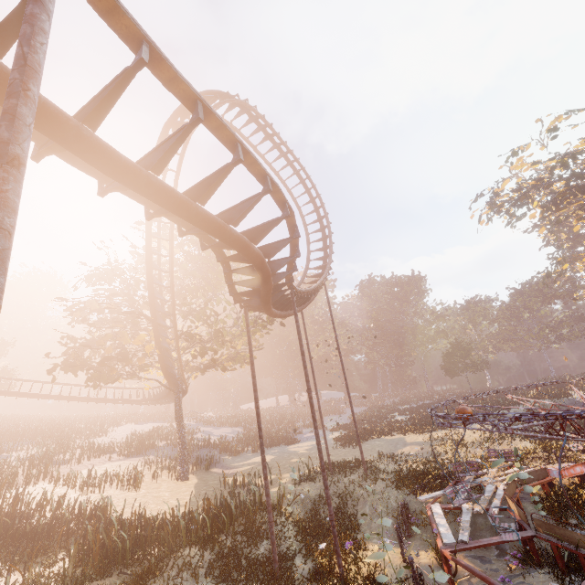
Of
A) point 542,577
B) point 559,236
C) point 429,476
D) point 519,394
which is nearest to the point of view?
point 542,577

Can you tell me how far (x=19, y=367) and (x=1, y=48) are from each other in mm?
84473

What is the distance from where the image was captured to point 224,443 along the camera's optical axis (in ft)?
95.7

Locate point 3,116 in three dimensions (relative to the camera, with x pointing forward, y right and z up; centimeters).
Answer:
(185, -183, 111)

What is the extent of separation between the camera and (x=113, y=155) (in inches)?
145

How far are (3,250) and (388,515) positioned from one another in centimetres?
1572

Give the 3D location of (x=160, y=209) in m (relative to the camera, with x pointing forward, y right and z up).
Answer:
(5.38, -2.43, 1.52)

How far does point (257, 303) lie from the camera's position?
10.7 metres

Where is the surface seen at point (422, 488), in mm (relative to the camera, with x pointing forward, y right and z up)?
(13484, 6005, -9039)

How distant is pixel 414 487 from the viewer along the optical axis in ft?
46.0

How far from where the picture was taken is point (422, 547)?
1070 cm

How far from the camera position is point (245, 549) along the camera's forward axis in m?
10.4

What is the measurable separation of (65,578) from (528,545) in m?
13.6

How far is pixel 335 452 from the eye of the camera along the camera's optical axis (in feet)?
76.1

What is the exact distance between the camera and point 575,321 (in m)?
52.8

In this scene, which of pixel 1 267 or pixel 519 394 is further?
pixel 519 394

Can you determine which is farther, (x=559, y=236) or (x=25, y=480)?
(x=559, y=236)

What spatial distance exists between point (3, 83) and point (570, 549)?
13.6m

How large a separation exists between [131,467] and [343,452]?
1671 cm

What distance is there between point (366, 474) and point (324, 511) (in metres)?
3.43

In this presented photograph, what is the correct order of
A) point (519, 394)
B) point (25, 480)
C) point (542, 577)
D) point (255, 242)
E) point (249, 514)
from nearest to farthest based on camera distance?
point (255, 242) → point (542, 577) → point (249, 514) → point (25, 480) → point (519, 394)

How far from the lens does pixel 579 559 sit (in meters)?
7.11

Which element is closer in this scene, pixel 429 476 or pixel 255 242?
pixel 255 242
